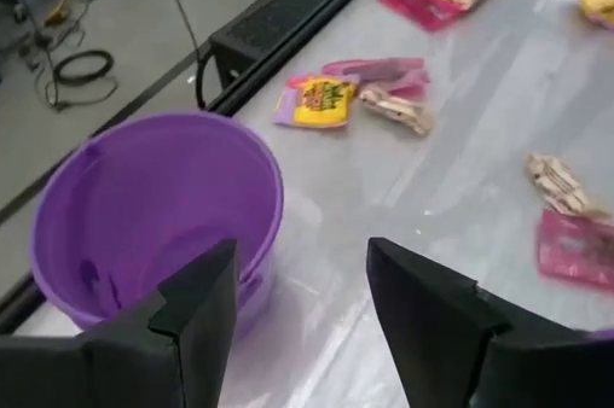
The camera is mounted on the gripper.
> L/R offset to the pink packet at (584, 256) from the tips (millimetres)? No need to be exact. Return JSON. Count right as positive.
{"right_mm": 223}
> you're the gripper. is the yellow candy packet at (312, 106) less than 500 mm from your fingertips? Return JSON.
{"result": true}
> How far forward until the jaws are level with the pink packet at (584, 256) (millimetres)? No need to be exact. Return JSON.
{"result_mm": 158}
